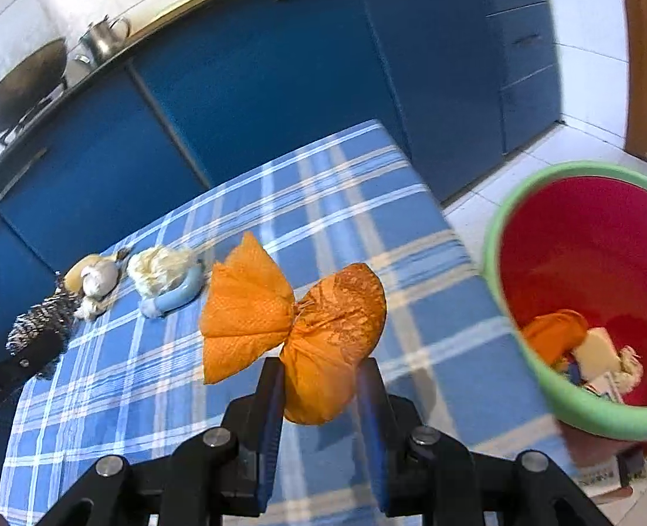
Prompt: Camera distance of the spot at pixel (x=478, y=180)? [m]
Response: 1.083

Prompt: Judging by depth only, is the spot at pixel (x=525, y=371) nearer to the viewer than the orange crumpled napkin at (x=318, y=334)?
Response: nope

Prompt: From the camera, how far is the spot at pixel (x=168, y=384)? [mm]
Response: 259

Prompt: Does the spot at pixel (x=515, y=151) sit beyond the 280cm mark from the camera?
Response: nope

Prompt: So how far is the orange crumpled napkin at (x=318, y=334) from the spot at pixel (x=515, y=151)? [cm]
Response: 127.8

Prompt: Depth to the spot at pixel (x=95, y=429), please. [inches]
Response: 9.9

